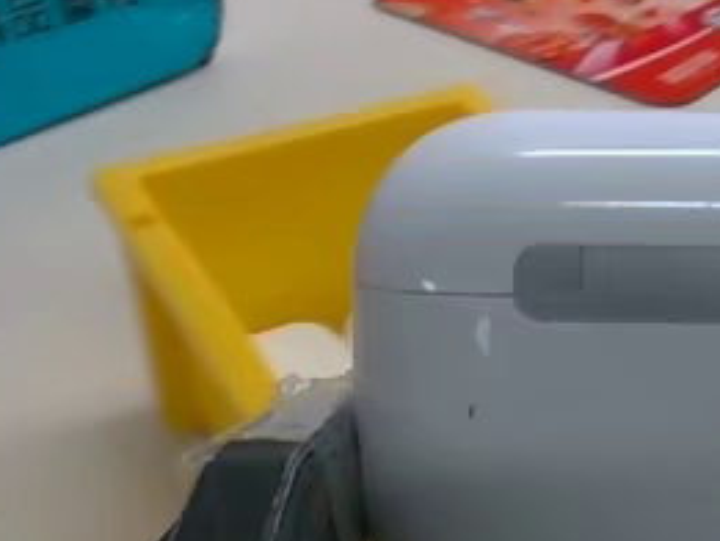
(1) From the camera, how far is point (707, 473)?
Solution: 8.3 centimeters
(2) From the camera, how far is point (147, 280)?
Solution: 28.6 centimeters
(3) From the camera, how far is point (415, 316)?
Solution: 8.9 centimeters
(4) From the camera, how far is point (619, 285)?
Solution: 8.4 centimeters
